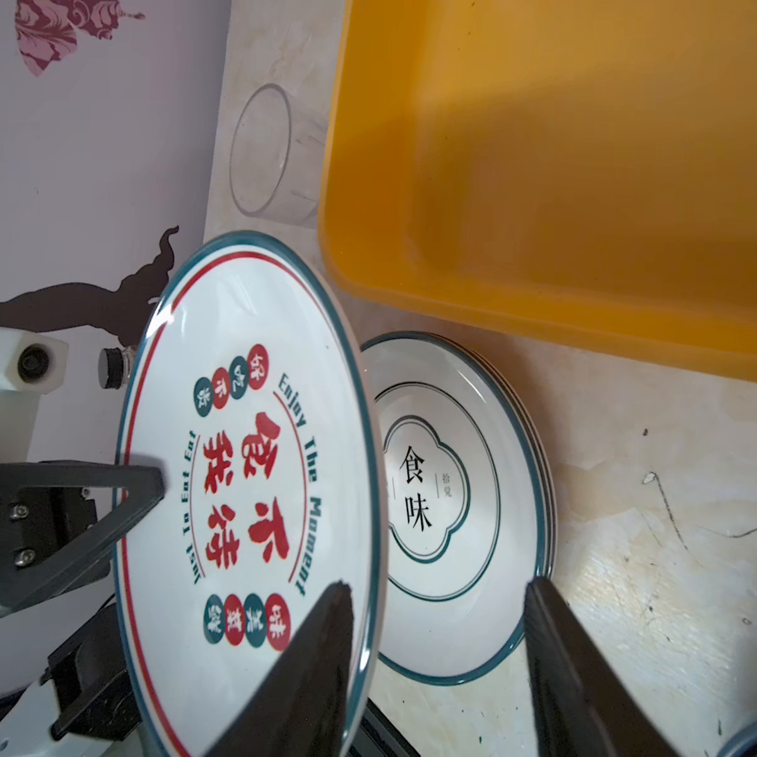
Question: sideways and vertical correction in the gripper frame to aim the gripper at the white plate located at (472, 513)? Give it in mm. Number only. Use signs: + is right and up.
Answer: [+24, -108]

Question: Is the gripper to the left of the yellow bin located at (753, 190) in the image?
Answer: yep

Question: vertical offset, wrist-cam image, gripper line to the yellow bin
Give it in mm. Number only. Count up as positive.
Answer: +66

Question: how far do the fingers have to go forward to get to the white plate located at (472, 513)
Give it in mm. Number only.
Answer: 130

